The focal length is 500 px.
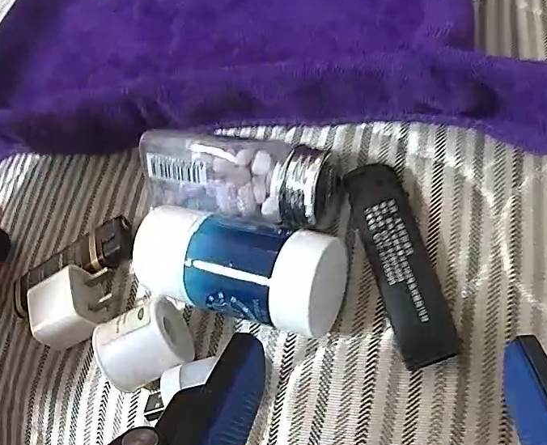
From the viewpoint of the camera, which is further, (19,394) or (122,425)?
(19,394)

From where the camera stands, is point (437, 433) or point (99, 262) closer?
point (437, 433)

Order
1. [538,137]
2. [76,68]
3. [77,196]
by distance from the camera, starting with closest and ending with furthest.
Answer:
[538,137], [77,196], [76,68]

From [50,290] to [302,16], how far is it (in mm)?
184

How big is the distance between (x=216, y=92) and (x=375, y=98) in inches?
2.65

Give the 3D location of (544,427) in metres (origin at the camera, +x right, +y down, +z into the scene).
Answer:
(0.048, 0.039, 0.076)

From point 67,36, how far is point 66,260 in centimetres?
19.5

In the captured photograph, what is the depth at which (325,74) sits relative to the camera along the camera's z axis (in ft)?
0.607

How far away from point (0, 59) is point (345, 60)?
0.944 feet

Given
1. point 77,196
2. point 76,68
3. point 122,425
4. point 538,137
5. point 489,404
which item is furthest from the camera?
point 76,68

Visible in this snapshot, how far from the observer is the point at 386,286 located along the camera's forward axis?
168 millimetres

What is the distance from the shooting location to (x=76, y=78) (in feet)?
0.998

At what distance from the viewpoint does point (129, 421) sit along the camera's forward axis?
0.191 meters

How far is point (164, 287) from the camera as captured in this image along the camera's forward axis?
0.182 m

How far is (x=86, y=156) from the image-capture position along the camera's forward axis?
272 mm

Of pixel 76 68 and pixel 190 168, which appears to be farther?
pixel 76 68

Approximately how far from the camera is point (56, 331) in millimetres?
203

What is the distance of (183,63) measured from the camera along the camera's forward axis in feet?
0.878

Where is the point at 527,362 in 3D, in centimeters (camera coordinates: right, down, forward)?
(5.2, 3.0, 9.2)

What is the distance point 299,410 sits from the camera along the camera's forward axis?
170 millimetres

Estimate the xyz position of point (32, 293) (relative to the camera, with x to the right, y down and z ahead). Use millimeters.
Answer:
(-113, 32, 211)

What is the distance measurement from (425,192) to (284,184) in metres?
0.056

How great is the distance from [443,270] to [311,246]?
5.1cm
